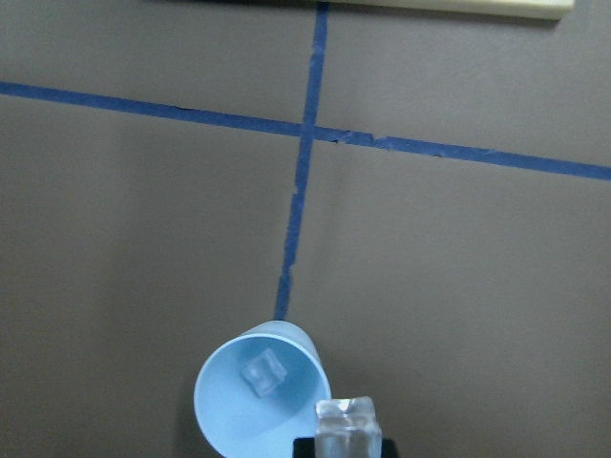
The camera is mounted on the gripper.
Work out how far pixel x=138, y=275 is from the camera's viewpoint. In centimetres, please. ~33.7 centimetres
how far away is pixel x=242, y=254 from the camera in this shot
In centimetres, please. ~33.3 centimetres
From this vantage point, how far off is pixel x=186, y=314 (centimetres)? ~33.6 centimetres
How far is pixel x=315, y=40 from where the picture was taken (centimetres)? ~32.8 centimetres
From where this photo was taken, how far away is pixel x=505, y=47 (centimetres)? ~32.0 centimetres
